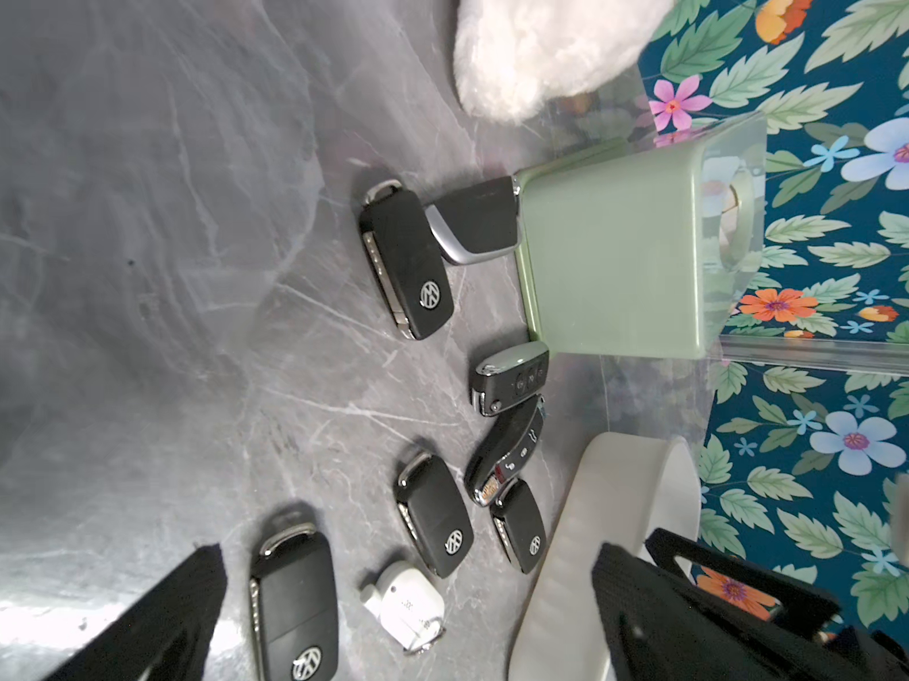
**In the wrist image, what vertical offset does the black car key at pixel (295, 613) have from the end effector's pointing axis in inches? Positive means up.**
-2.6

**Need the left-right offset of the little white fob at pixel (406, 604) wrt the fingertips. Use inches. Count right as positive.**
-0.2

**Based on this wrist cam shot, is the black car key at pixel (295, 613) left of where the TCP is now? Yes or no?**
Yes

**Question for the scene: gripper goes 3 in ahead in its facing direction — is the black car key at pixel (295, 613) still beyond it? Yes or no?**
No

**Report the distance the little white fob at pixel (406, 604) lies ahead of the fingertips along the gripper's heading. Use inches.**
2.2

